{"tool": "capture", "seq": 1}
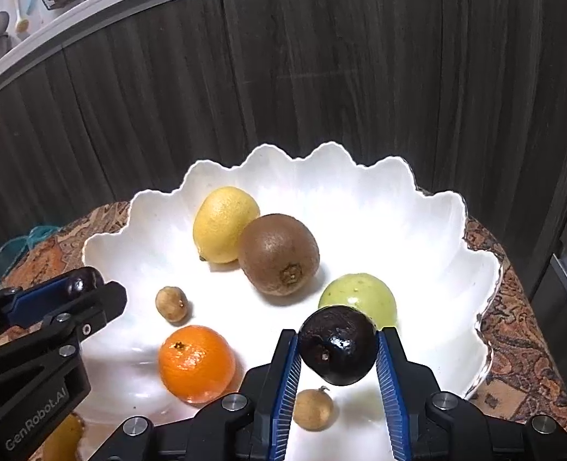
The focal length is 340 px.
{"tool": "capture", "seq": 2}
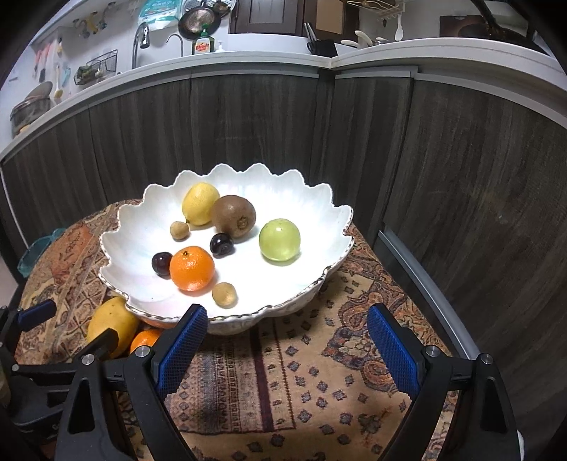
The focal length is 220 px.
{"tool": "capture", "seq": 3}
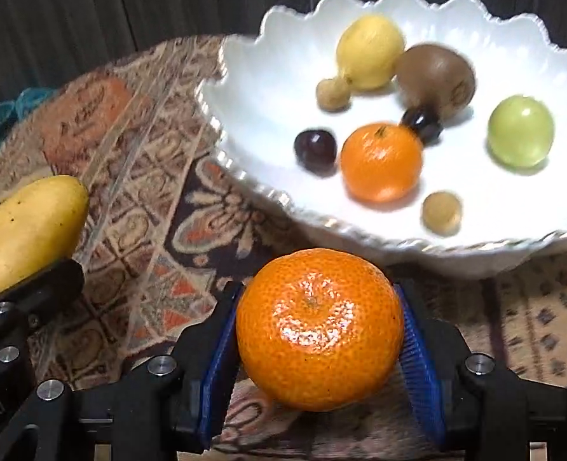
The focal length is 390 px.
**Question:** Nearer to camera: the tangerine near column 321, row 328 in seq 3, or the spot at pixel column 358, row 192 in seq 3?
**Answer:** tangerine near column 321, row 328 in seq 3

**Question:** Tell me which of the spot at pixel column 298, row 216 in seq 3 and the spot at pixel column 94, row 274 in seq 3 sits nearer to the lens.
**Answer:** spot at pixel column 298, row 216 in seq 3

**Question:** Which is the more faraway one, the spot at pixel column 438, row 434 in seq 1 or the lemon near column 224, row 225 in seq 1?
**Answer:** lemon near column 224, row 225 in seq 1

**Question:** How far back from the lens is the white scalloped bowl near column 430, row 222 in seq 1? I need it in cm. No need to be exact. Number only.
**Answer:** 21

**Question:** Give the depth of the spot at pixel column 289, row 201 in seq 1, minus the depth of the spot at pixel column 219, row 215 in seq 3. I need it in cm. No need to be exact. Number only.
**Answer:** 6

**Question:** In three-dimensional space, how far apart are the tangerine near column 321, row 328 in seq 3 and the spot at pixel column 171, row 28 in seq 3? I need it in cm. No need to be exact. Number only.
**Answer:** 80

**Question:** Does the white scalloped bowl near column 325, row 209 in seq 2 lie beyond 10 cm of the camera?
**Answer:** yes

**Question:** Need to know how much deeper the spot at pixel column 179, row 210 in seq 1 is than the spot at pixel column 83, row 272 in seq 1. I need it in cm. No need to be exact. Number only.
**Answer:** 13

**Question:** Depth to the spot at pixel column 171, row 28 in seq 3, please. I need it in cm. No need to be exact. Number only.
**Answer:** 71

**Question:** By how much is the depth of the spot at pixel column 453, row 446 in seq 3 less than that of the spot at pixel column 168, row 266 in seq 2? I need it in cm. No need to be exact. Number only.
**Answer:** 15

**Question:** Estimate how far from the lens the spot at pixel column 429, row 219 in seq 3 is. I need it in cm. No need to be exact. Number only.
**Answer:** 20

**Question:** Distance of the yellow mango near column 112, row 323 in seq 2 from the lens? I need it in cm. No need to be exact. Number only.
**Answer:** 14

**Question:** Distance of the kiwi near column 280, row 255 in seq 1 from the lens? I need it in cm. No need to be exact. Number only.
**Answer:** 21

